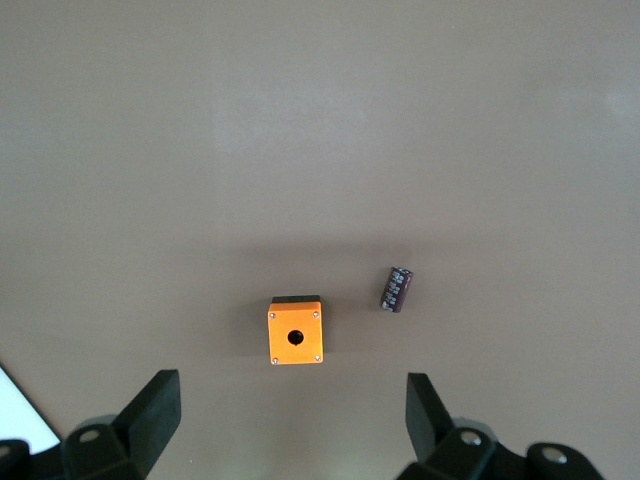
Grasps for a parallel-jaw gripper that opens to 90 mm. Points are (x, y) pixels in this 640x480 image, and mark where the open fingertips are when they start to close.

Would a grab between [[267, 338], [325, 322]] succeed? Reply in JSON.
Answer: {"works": true}

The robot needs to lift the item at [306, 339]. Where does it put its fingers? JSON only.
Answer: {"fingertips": [[265, 329], [328, 326]]}

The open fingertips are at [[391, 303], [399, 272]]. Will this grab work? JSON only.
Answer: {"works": false, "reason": "too_narrow"}

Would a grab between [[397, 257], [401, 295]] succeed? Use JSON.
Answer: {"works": false, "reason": "finger_hits_object"}

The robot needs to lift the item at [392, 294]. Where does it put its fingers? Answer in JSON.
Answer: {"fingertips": [[380, 283], [410, 292]]}

